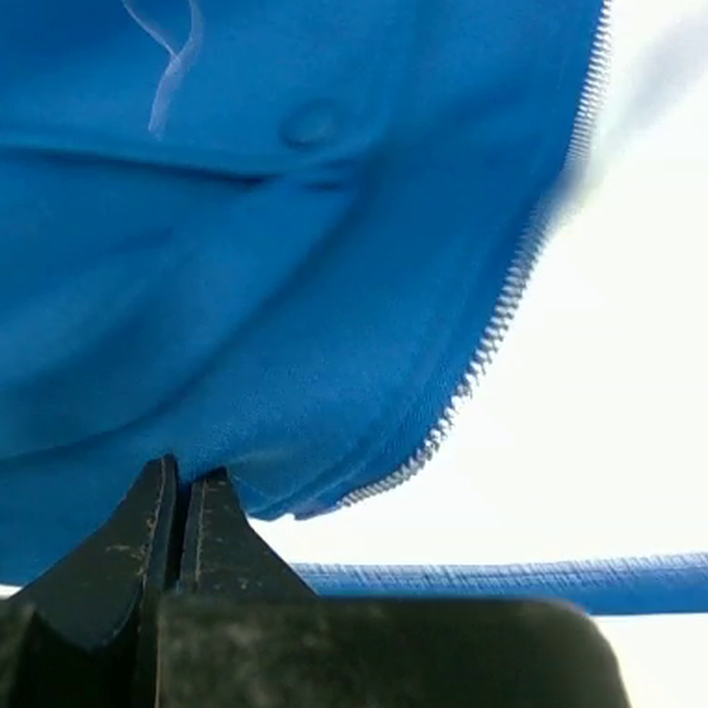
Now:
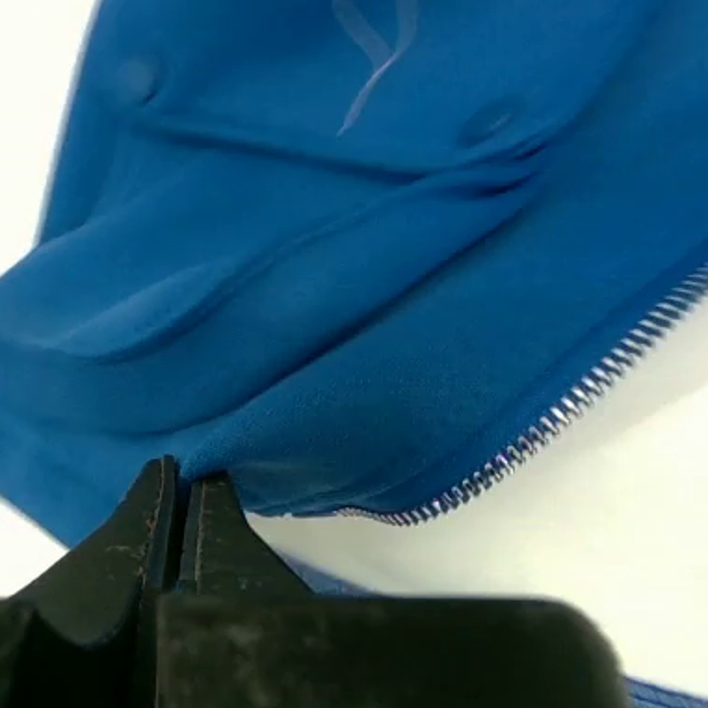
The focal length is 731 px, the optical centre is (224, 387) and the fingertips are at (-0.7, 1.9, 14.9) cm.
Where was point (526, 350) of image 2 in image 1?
[417, 329]
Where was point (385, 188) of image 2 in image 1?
[236, 190]
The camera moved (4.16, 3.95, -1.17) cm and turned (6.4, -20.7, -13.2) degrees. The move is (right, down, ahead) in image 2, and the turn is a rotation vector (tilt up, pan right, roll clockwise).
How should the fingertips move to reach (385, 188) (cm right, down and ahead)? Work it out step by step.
In image 1: (236, 190)
Lens distortion: small
Without the rotation = (236, 190) rotated by (-6.4, 20.7, 13.2) degrees = (548, 303)
Disparity in x = 548 - 385 = 163 px
Pixels from centre = 548 - 224 = 324 px
Depth = (focal length * move right - pixels from centre * move ahead) / disparity = (731 * 4.16 - 324 * (-1.17)) / 163 = (3040.96 - (-379.08)) / 163 = 3420.04 / 163 = 21.0 cm
Right of the camera = (x - centre x) * depth / focal length = (385 - 224) * 21.0 / 731 = 4.6 cm
Down from the camera = (y - centre y) * depth / focal length = (188 - 387) * 21.0 / 731 = -5.7 cm
Offset = (right, down, depth) - fingertips = (4.6, -5.7, 21.0) - (-0.7, 1.9, 14.9) = (5.3, -7.6, 6.1) cm
If I closed now, would that point be between the fingertips? no
